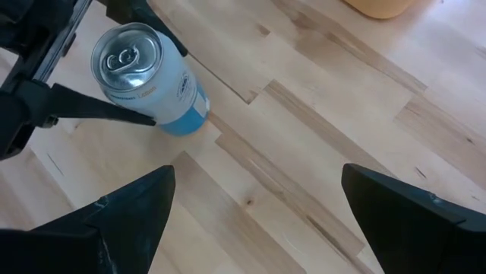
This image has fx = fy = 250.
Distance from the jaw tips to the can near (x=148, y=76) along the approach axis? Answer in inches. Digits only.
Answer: 3.5
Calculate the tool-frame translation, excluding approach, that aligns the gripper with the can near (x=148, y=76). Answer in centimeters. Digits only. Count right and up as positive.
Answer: [-7.8, 3.3]
